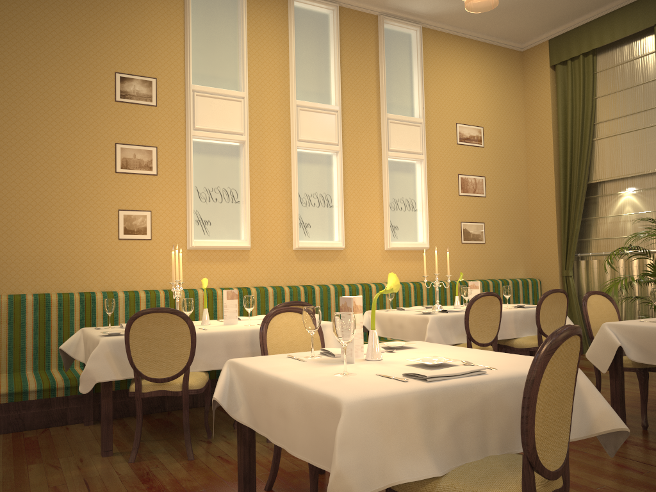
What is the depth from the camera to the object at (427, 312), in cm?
517.7
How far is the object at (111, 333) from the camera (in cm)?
384.0
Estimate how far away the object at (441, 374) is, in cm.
204.4
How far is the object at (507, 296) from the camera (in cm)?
562.4
